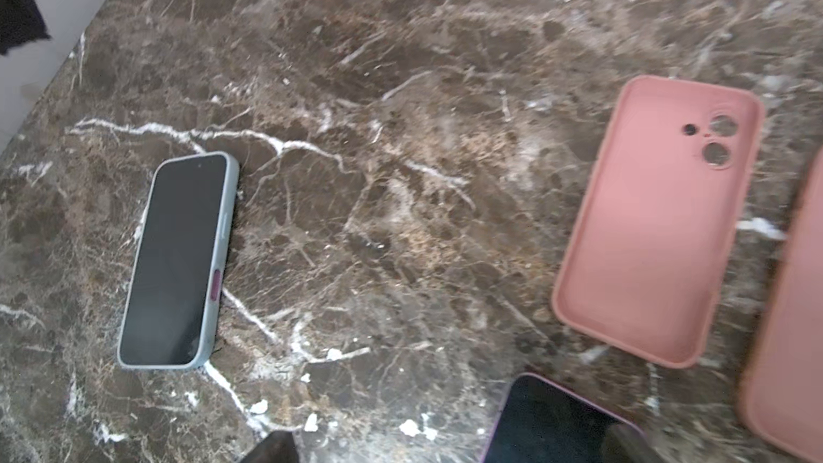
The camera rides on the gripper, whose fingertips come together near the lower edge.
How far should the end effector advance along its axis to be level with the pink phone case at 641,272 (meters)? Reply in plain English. The pink phone case at 641,272 lies ahead of the gripper tips, along the gripper axis, by 0.106 m.
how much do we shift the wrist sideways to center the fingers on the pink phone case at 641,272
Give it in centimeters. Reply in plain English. The side offset from the fingertips to the pink phone case at 641,272 works out to 10.7 cm right.
